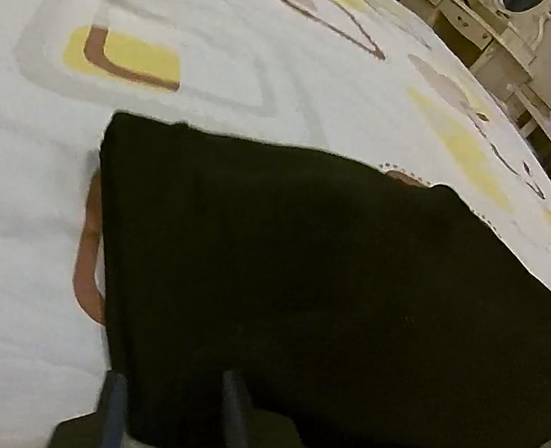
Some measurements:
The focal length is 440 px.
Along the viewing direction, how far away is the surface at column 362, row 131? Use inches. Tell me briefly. About 16.1 in.
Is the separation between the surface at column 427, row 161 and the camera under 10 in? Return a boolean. false
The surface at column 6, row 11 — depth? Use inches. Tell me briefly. Estimated at 9.7 in.
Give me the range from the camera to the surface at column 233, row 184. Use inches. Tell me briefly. The camera is 8.4 in from the surface at column 233, row 184.
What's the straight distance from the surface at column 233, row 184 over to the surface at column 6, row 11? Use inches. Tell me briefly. ~8.8 in
